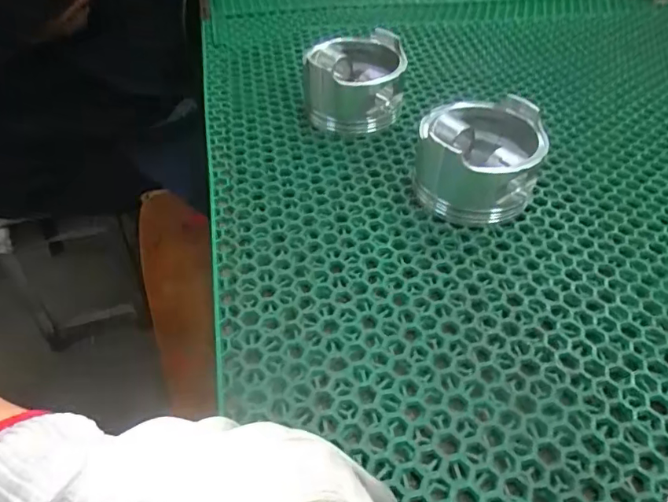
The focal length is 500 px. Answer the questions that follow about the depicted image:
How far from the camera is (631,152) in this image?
471 millimetres

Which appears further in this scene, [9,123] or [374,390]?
[9,123]

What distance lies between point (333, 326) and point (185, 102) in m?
0.502

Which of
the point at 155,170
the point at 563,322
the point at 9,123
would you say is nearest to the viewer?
the point at 563,322

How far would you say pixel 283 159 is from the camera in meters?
0.369

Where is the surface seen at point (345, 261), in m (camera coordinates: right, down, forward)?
(0.007, 0.006, 0.302)

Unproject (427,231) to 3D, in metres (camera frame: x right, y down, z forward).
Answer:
(0.060, -0.012, 0.321)

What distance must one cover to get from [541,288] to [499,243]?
0.040 m

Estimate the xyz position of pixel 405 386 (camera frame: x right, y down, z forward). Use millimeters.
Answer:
(35, 66, 247)

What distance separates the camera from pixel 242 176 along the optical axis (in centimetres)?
35.5

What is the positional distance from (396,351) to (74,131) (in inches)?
22.57

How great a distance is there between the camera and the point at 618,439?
0.226m

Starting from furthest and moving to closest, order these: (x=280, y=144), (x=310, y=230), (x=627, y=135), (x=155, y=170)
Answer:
1. (x=155, y=170)
2. (x=627, y=135)
3. (x=280, y=144)
4. (x=310, y=230)

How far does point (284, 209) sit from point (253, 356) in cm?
11.1

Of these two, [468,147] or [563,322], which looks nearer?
[563,322]

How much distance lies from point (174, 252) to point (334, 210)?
470 millimetres

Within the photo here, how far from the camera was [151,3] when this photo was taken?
544 millimetres

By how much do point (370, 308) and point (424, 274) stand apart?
4.1 cm

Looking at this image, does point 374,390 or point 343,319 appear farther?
point 343,319

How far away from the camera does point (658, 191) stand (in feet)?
1.420

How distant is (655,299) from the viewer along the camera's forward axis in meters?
0.282

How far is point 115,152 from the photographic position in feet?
2.229

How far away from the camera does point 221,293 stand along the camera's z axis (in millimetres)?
287
